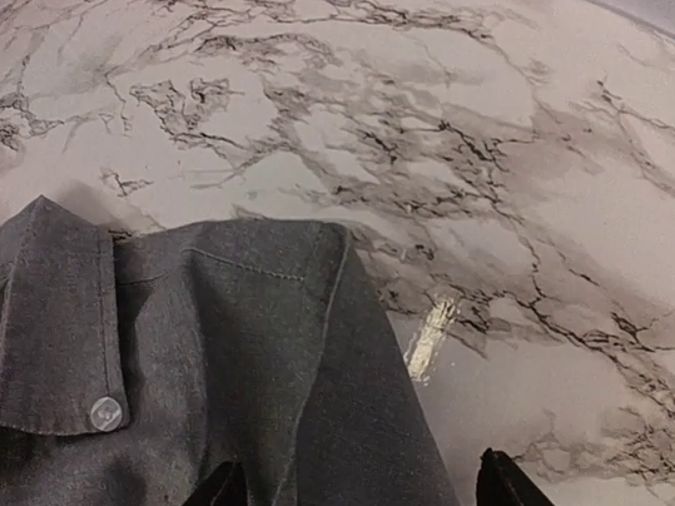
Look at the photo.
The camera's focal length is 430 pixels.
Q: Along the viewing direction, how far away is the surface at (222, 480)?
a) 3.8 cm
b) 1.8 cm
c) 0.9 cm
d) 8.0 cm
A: d) 8.0 cm
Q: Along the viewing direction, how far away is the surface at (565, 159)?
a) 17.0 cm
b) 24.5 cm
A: a) 17.0 cm
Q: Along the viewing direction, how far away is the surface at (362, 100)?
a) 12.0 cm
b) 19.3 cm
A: b) 19.3 cm
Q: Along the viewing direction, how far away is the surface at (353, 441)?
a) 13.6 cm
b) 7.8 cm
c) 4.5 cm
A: a) 13.6 cm
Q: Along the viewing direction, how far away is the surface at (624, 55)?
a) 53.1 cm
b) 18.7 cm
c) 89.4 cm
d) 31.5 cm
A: b) 18.7 cm
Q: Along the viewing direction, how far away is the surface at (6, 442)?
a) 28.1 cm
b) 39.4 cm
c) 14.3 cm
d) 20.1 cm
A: c) 14.3 cm
